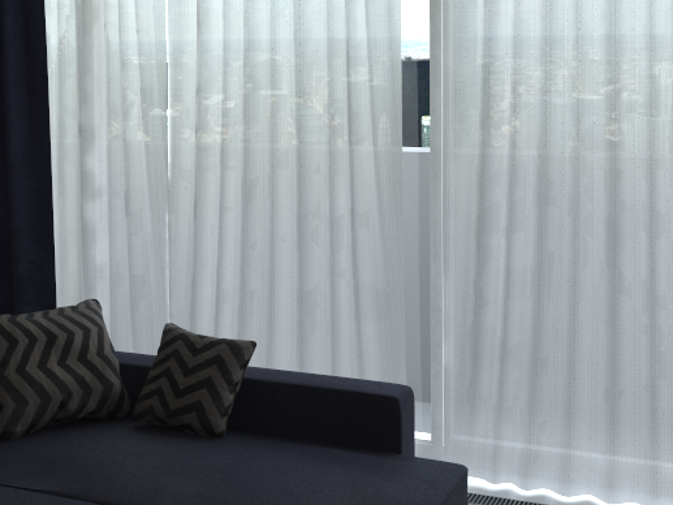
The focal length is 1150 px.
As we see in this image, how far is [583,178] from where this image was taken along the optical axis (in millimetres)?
4491

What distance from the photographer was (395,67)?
186 inches

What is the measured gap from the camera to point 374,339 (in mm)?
4958

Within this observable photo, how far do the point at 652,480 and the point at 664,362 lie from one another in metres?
0.45

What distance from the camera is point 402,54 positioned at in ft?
15.8

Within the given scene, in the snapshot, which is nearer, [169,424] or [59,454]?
[59,454]

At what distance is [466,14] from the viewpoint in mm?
4543

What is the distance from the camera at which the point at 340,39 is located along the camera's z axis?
4.82 meters

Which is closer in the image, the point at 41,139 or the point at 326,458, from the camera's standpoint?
the point at 326,458

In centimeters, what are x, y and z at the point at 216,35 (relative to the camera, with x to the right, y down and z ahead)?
(-53, -96, 502)

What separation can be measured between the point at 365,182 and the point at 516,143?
676 millimetres

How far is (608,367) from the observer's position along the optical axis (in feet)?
14.9

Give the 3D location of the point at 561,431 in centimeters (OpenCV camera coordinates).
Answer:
(86, 68, 467)

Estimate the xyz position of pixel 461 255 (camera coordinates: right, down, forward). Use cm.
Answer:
(50, 1, 473)

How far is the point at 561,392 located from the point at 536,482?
38 cm

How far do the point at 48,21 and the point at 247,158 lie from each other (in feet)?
4.04

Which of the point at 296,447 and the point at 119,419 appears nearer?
the point at 296,447

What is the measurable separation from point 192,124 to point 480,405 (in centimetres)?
174

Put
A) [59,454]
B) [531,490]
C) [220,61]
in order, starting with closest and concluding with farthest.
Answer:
[59,454], [531,490], [220,61]

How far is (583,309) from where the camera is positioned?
457 cm

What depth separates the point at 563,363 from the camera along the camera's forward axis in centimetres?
464

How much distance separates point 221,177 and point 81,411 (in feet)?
4.04

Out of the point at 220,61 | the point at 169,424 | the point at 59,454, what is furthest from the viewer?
the point at 220,61
